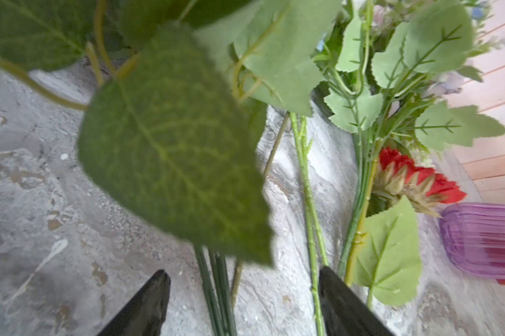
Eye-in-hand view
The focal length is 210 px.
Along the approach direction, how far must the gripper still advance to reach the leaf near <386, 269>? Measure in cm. 7.0 centimetres
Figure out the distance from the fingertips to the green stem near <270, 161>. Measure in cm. 10.6 centimetres
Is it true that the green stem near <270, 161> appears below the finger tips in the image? no
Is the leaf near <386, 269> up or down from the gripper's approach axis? down
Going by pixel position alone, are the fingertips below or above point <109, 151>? below
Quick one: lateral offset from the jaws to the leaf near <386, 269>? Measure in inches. 5.5 inches right
